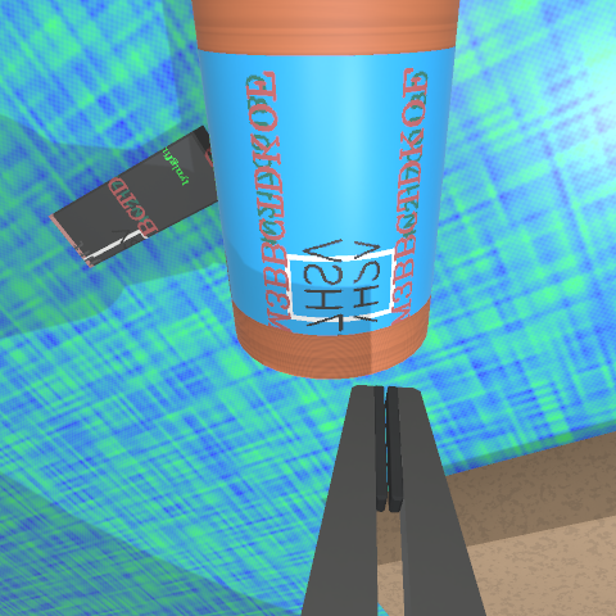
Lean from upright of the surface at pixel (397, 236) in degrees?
49°
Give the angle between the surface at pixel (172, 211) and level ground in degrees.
0°
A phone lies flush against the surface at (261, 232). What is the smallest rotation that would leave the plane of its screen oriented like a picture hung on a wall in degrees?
65°
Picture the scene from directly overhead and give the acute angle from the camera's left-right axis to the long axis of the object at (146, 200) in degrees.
30°
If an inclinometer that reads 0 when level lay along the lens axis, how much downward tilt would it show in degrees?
57°
